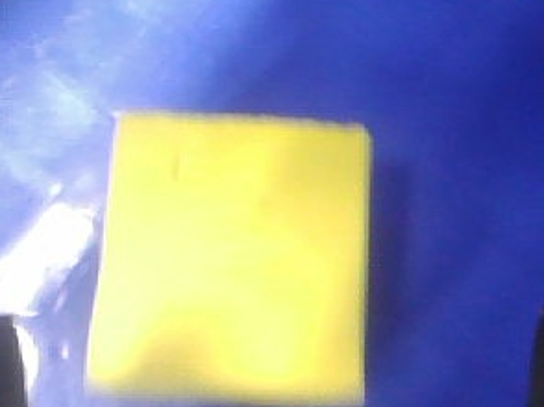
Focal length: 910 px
**Question:** How far is the spot at pixel column 100, row 82 from the spot at pixel column 465, row 226? Use mm. Format: JSON
**Answer:** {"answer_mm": 116}

**Question:** Camera distance of the spot at pixel column 100, row 82? Use mm. Format: JSON
**Answer:** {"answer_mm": 276}

**Question:** distance camera the spot at pixel column 465, row 226
Use mm. Format: JSON
**Answer:** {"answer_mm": 249}

**Question:** The spot at pixel column 461, row 202 or the spot at pixel column 141, row 326, which one's closer? Format: JSON
**Answer:** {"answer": "spot at pixel column 141, row 326"}

**Question:** What's the distance from my viewpoint to the spot at pixel column 426, row 169? Use mm. Format: JSON
**Answer:** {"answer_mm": 257}

**Question:** What distance separates the spot at pixel column 309, row 28 from the camera? Use mm. Format: JSON
**Answer:** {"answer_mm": 267}

**Question:** the depth at the spot at pixel column 389, row 0? Use mm. Format: JSON
**Answer:** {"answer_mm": 273}

**Question:** Please determine how far apart the spot at pixel column 309, row 28 and the spot at pixel column 389, row 0 are. Use mm. Format: JSON
**Answer:** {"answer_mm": 27}

